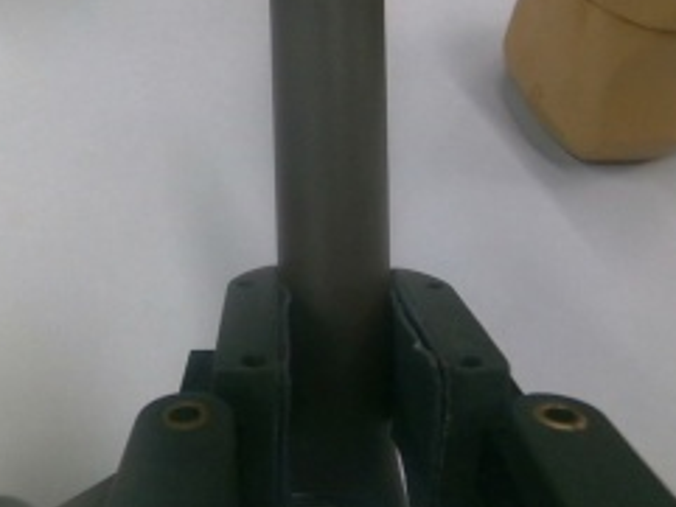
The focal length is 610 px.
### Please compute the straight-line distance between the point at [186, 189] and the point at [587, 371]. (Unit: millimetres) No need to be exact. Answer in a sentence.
The distance of the point at [186, 189] from the point at [587, 371] is about 156 millimeters.

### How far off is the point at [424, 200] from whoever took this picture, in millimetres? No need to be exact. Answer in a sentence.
The camera sees the point at [424, 200] at a depth of 231 millimeters.

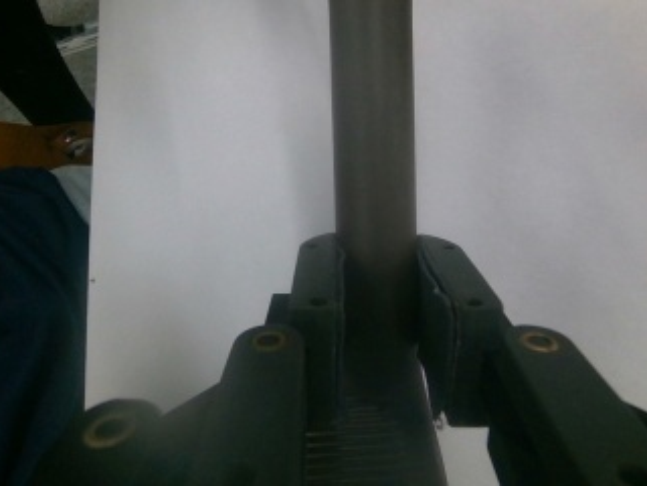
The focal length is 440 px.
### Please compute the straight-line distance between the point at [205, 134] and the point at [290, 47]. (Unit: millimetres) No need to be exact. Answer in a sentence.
The distance of the point at [205, 134] from the point at [290, 47] is about 65 millimeters.

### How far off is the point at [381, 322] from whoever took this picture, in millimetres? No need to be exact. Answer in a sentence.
The camera sees the point at [381, 322] at a depth of 89 millimeters.

